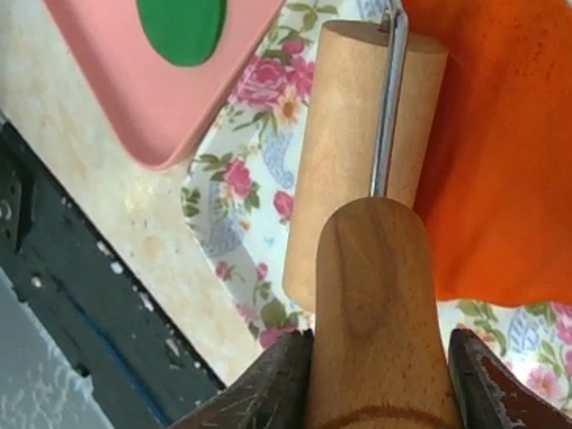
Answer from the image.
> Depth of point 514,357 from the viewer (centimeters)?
The camera is 22.3 centimeters from point 514,357.
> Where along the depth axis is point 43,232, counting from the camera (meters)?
Close to 0.491 meters.
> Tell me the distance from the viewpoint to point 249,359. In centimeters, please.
Looks like 34.9 centimeters.
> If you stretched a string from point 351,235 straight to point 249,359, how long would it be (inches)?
About 8.3 inches, straight-line.
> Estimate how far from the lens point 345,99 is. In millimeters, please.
That's 203 millimeters.
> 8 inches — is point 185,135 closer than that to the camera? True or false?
false
